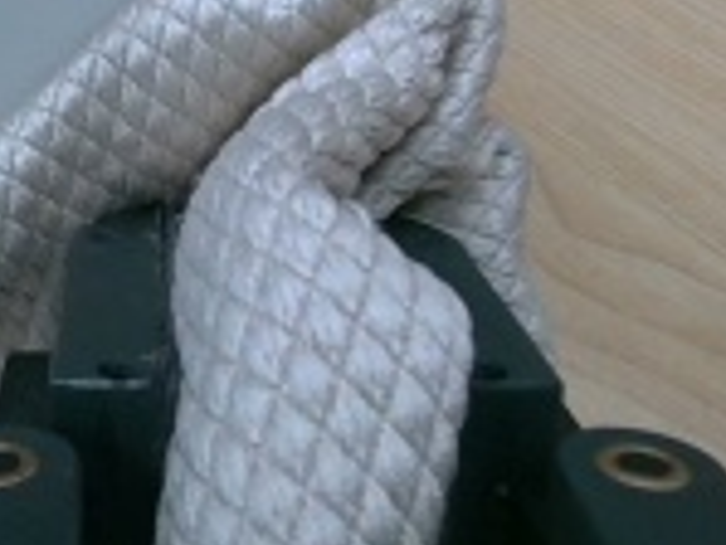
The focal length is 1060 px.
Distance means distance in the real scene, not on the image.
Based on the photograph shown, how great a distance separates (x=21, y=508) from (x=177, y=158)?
3.9 centimetres

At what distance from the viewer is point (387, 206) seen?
99mm

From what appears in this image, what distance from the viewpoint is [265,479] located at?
0.233 feet

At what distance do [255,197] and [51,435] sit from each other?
0.079 ft

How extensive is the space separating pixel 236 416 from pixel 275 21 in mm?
37

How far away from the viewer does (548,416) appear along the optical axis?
0.081 m

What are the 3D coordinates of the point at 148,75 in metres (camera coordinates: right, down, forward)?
(-0.018, -0.017, 0.089)

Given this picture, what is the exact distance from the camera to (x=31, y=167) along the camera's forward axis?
8.8 centimetres

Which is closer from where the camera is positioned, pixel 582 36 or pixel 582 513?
pixel 582 513

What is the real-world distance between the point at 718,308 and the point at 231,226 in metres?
0.142

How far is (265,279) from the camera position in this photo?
7.7 centimetres

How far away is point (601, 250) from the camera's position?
0.210m

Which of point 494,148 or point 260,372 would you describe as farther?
point 494,148

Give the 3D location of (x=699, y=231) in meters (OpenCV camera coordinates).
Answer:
(0.062, -0.008, 0.214)

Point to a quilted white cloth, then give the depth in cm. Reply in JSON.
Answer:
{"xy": [309, 323], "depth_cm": 7.5}

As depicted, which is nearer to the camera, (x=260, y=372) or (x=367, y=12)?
(x=260, y=372)

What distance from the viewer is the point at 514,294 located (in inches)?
4.14

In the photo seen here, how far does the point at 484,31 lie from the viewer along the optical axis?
98 mm
